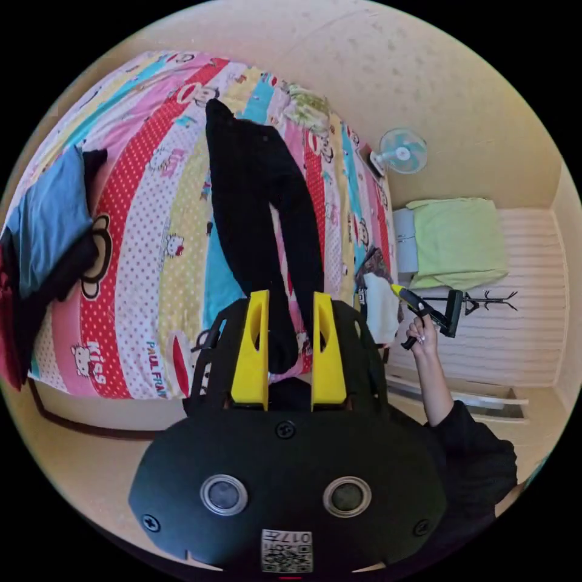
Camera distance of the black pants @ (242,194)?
34.2 centimetres.
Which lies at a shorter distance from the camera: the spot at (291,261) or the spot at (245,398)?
The spot at (245,398).
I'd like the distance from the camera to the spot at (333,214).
57.5 centimetres.
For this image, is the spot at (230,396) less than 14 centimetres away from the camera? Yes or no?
Yes.
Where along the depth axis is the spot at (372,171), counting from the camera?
80.2 centimetres.
